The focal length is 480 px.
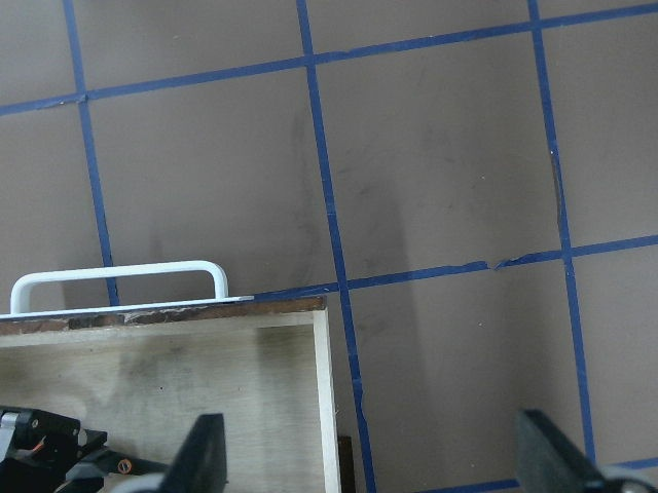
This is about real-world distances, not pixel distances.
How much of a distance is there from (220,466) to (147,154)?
1.391ft

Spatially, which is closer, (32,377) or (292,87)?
(32,377)

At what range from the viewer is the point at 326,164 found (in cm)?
49.6

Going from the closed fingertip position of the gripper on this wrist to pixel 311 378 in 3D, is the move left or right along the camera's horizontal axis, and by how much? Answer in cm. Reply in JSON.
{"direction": "left", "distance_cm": 3.0}

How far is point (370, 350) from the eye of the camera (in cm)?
50.5

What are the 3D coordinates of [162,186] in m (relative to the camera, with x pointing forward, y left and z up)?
(0.498, 0.180, 0.060)

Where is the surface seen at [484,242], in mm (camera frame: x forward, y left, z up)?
(498, -157, 1)

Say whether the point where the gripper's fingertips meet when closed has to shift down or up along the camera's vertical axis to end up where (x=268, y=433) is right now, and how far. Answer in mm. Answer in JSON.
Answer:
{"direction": "down", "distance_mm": 94}

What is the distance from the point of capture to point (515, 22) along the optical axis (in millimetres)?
489

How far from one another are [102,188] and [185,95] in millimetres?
132

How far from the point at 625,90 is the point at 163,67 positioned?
0.479 m

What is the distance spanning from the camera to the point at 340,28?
1.608 feet

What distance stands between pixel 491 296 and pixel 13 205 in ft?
1.686

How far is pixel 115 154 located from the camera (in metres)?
0.497

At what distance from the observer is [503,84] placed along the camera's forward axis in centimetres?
49.1

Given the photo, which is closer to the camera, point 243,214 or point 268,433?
point 268,433

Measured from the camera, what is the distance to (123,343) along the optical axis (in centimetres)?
39.1

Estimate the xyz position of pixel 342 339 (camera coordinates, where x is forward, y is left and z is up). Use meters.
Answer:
(0.504, -0.008, -0.102)

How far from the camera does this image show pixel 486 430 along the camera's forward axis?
19.98 inches

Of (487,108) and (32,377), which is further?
(487,108)

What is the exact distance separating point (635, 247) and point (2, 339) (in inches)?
22.73

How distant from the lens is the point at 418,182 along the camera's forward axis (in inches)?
19.53

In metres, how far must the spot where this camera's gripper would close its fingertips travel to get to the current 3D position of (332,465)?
0.213

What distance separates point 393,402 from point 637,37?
458mm

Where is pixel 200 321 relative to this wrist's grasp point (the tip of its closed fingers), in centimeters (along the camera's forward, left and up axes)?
(17.1, 10.4, 0.5)
